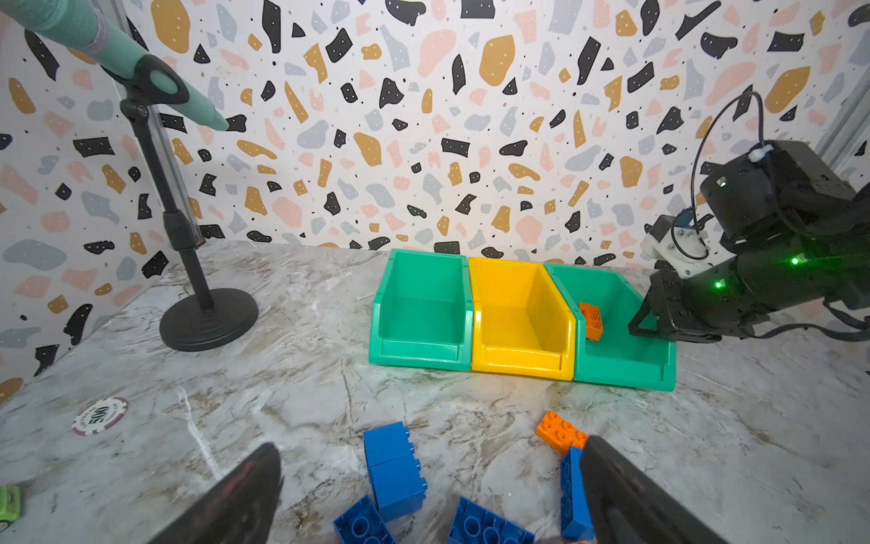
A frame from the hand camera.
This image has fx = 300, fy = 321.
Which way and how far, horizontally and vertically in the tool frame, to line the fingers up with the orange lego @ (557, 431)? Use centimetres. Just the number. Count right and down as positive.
13.5, 18.7
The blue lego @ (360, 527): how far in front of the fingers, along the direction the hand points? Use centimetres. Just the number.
6.9
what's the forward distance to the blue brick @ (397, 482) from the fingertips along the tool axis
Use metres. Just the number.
0.093
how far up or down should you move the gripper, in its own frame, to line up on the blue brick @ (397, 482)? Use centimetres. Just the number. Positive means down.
16.4
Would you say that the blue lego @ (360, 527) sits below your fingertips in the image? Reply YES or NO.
YES
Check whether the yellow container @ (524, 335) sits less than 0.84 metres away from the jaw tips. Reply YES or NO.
YES
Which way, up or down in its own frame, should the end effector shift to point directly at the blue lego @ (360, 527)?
down
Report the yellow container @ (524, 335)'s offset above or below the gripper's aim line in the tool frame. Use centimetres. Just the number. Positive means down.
18.3
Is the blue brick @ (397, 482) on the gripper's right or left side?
left
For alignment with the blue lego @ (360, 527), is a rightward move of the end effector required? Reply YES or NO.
NO
